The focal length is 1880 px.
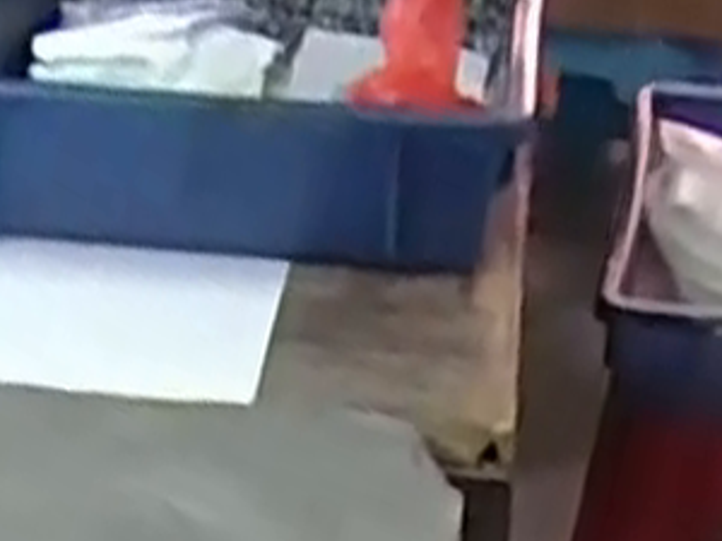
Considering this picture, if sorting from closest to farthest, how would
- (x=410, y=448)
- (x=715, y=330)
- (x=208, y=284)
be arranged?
(x=410, y=448)
(x=208, y=284)
(x=715, y=330)

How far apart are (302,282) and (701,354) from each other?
0.249 meters

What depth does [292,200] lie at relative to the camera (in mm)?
865

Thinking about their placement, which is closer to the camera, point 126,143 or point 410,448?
point 410,448

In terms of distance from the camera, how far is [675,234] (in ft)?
4.074

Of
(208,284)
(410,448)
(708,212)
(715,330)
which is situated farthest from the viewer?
(708,212)

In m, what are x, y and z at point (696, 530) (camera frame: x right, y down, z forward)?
(0.202, 0.157, 1.144)

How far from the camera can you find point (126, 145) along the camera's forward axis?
85.4cm

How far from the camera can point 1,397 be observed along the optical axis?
71.6 centimetres

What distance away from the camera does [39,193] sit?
859mm

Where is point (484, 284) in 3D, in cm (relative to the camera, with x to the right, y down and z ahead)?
(5.5, 0.7, 84.7)

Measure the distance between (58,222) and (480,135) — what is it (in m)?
0.197

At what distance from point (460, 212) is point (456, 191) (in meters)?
0.011

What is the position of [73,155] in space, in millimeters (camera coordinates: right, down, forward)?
(-131, -53, 856)

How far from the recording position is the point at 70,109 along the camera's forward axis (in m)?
0.849

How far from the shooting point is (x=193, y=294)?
830 mm

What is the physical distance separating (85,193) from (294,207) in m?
0.096

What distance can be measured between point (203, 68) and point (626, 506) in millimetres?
364

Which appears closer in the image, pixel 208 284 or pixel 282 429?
pixel 282 429

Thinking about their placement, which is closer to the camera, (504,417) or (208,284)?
(504,417)

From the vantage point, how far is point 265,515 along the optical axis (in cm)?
61.0

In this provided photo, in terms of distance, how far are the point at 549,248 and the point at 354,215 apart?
5.095 ft

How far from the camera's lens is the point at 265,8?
1.184m
